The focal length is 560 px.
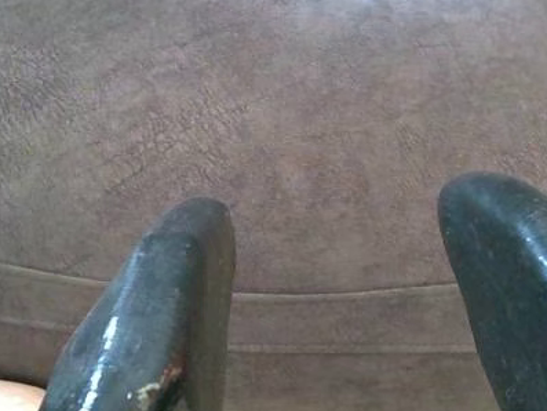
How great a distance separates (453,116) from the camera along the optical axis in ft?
0.964

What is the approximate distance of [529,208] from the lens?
0.074 m

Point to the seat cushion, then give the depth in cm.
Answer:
(274,80), 29.6 cm

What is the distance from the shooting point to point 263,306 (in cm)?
28.5

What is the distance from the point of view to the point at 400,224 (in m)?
0.276

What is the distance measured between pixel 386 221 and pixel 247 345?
0.101 meters

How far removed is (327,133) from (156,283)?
22.9 cm

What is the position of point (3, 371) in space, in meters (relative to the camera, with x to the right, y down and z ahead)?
(-0.162, 0.100, 0.327)

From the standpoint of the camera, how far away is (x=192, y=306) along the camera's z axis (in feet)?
0.208

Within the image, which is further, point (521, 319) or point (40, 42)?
point (40, 42)

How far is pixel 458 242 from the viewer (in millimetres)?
93

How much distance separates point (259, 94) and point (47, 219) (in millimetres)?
125

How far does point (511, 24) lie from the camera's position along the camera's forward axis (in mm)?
338

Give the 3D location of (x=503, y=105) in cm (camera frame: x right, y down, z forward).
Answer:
(12.4, -5.4, 30.1)

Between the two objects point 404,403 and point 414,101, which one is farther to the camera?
point 404,403

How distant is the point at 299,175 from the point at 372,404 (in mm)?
153

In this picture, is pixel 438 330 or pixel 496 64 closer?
pixel 438 330

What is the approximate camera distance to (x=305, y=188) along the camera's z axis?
277 millimetres
